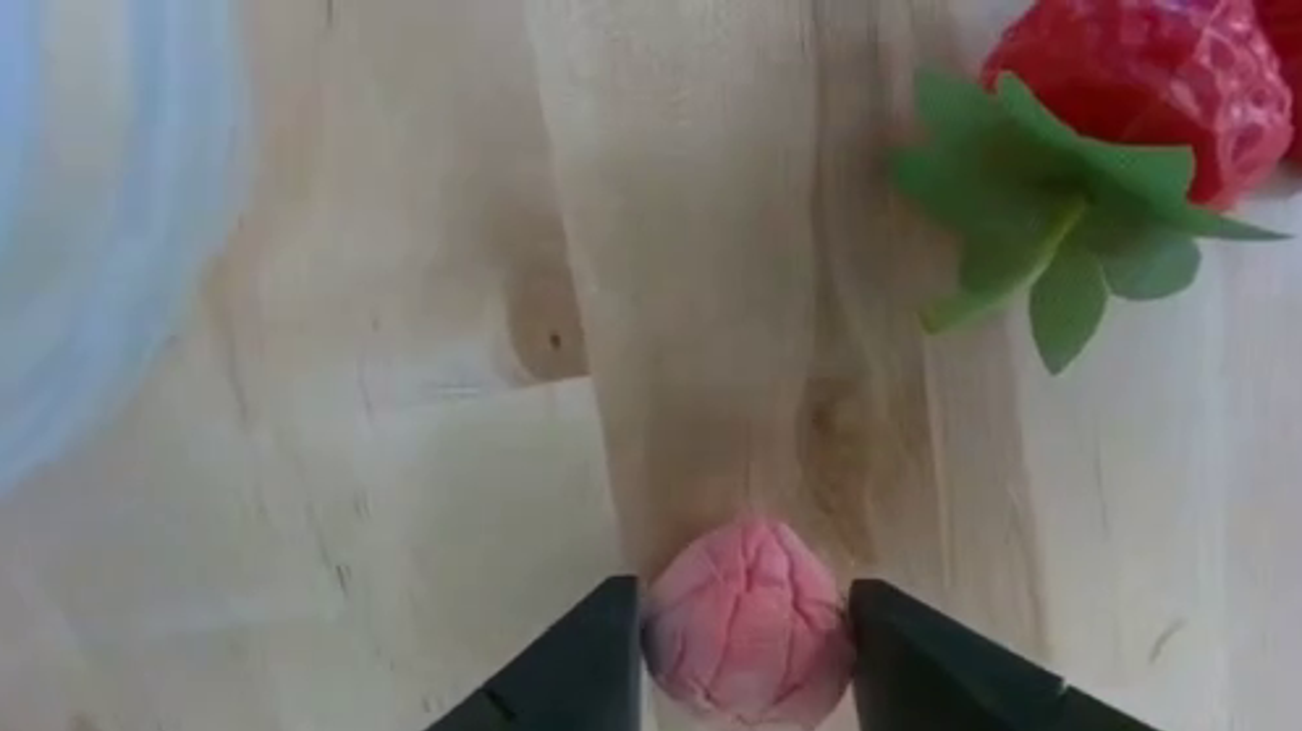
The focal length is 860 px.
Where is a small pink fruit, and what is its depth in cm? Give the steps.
Position in the image: (745, 630)
Opposite edges: (674, 556), (832, 714)
Size in the image = sqrt((832 - 674)**2 + (714 - 556)**2) = 223 px
Physical size ~ 2.7 cm
Distance = focal length * physical size / size in the image = 860 * 2.7 / 223 = 10.4 cm
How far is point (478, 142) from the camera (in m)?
0.103
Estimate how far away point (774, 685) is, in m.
0.099
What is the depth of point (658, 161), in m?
0.107
